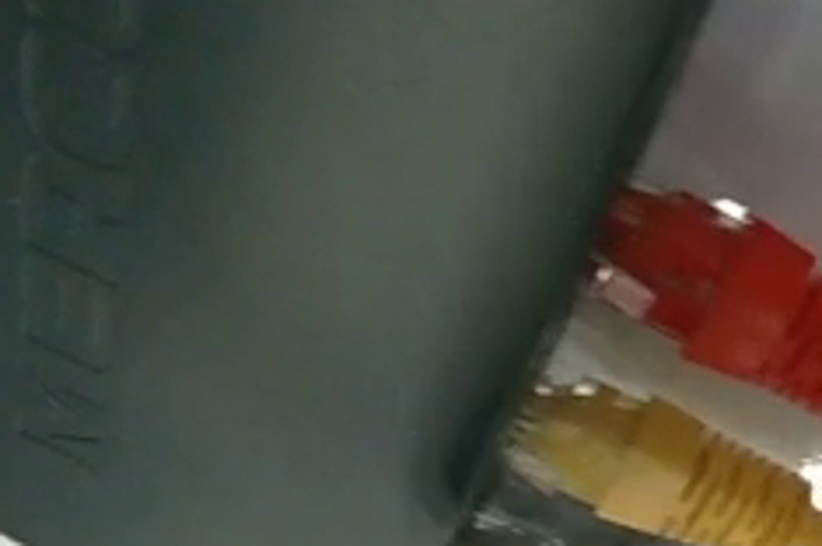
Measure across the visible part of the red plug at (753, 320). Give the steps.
True size ≈ 1.4 cm
Edges: (728, 371), (793, 243)
Apparent size = √((793 − 728)² + (371 − 243)²) = 144 px
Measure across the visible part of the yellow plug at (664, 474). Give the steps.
True size ≈ 1.4 cm
Edges: (637, 530), (693, 418)
Apparent size = √((693 − 637)² + (530 − 418)²) = 125 px
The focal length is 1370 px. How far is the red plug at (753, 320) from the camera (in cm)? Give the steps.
Depth = focal length × true size / apparent size = 1370 × 1.4 / 144 = 13.3 cm
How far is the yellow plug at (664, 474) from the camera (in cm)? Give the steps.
Depth = focal length × true size / apparent size = 1370 × 1.4 / 125 = 15.3 cm
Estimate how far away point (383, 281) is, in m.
0.13
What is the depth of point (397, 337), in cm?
13.6
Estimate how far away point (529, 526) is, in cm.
17.2
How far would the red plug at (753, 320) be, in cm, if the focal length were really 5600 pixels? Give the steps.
Depth = focal length × true size / apparent size = 5600 × 1.4 / 144 = 54.4 cm
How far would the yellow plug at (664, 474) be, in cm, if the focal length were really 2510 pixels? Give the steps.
Depth = focal length × true size / apparent size = 2510 × 1.4 / 125 = 28.1 cm
